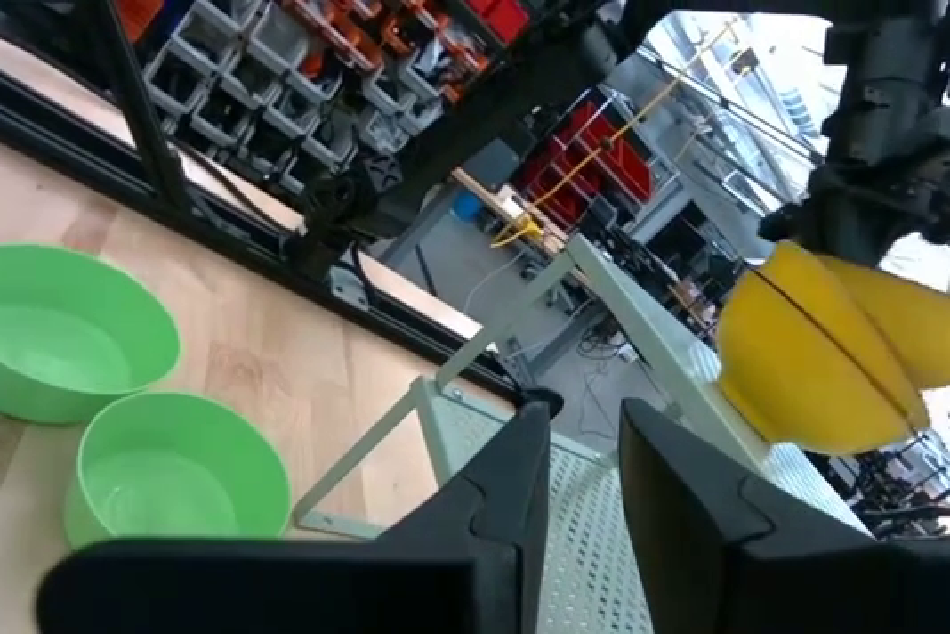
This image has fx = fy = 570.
[request] How far is the green bowl at 63,330 from the end effector fingertips? Roughly is fine. Write numbers in words.
[reply] Four hundred fourteen millimetres.
